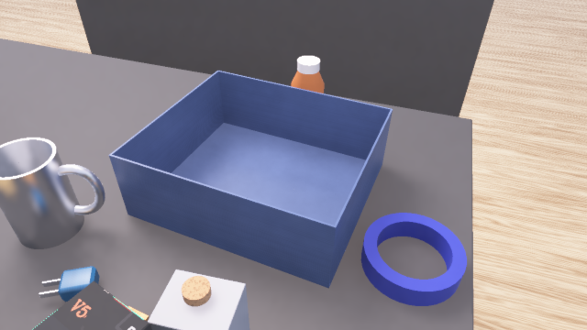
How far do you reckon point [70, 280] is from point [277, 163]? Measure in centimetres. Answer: 28
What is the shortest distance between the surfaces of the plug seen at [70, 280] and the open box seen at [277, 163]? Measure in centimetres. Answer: 8
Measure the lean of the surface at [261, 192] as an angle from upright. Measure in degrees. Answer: 90
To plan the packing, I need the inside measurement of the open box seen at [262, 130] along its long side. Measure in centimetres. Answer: 25
